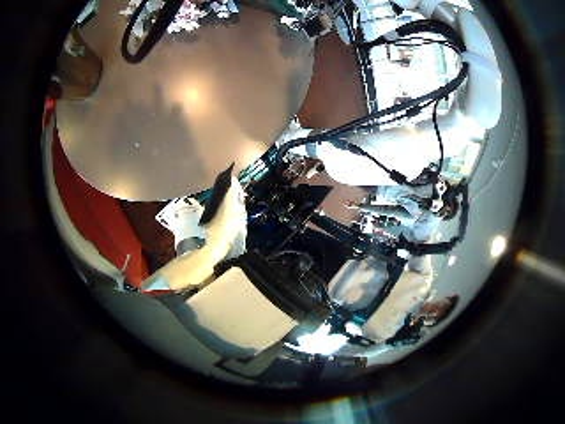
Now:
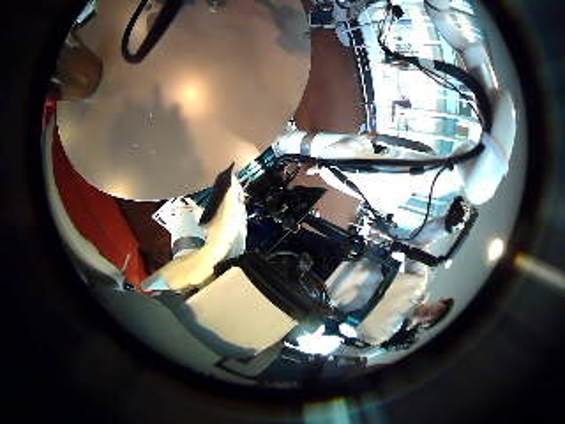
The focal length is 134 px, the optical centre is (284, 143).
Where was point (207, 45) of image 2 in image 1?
[207, 43]
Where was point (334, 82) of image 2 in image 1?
[336, 80]
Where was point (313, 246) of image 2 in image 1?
[315, 245]
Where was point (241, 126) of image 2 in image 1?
[243, 124]
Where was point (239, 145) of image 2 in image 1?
[241, 145]
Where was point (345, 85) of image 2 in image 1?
[346, 84]
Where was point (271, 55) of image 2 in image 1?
[272, 53]
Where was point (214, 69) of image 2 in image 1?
[215, 68]
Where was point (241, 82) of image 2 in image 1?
[242, 80]
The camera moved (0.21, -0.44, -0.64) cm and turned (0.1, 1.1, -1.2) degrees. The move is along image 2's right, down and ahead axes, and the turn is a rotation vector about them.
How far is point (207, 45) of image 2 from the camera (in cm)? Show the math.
Same point in image 1: (207, 43)
Lens distortion: too large to triangulate
Estimated depth ≈ 23.5 cm
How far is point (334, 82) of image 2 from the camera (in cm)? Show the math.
Same point in image 1: (336, 80)
Lens distortion: too large to triangulate
Estimated depth ≈ 191.1 cm
